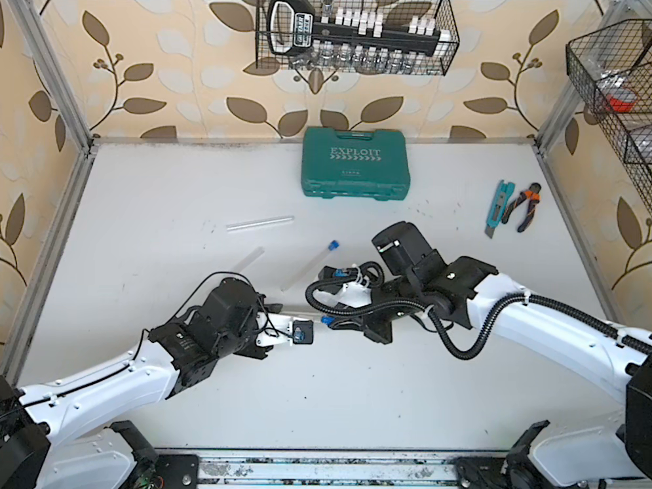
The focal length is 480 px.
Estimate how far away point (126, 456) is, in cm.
62.9
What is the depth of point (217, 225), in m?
1.070
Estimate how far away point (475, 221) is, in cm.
107.0
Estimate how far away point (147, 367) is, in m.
0.564
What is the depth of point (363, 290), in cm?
70.8
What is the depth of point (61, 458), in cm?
53.4
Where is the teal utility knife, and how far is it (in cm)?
(502, 193), 111.2 cm
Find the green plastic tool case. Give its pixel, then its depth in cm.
(382, 172), 111.0 cm
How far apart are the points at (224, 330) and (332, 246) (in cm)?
41.3
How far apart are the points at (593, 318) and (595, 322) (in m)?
0.005
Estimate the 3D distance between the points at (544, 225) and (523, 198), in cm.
7.2
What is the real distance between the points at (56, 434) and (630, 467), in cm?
57.2
